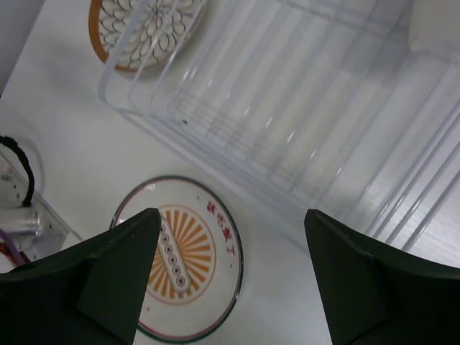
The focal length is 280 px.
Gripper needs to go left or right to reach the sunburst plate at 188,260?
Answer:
Left.
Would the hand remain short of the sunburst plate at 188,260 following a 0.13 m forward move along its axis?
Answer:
No.
